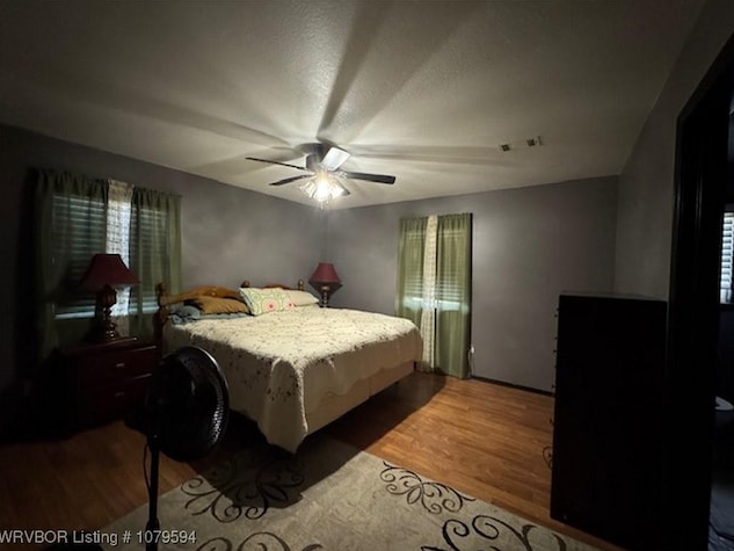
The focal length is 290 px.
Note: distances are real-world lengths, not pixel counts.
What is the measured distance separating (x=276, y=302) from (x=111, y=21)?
2.77 metres

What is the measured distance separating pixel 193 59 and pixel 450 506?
270cm

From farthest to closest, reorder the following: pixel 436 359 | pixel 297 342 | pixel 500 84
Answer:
pixel 436 359 → pixel 297 342 → pixel 500 84

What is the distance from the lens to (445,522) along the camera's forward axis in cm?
155

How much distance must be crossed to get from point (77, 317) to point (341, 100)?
283 centimetres

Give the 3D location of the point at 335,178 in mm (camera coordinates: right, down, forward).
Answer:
(-281, -865, 2612)

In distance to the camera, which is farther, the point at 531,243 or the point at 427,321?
the point at 427,321

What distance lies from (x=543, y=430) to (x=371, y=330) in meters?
1.67

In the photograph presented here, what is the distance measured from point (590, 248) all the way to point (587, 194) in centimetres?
56

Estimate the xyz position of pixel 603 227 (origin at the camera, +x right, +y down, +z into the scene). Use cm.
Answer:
(236, -47, 296)

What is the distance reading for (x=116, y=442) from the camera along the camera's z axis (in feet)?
7.12

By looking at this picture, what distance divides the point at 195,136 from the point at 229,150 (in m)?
0.29

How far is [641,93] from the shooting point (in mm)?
1615

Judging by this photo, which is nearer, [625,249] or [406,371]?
[625,249]

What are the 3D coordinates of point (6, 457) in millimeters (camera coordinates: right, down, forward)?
(-2402, 1212, 1943)

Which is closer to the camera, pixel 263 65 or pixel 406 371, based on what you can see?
pixel 263 65

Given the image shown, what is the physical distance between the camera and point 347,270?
4.76 metres

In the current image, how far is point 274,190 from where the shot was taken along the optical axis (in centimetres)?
387

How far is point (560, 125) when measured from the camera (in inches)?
78.8

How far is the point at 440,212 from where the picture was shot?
12.8ft

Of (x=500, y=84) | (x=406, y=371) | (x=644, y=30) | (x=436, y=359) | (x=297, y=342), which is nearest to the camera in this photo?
(x=644, y=30)

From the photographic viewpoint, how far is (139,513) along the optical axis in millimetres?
1550

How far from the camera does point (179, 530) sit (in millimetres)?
1452
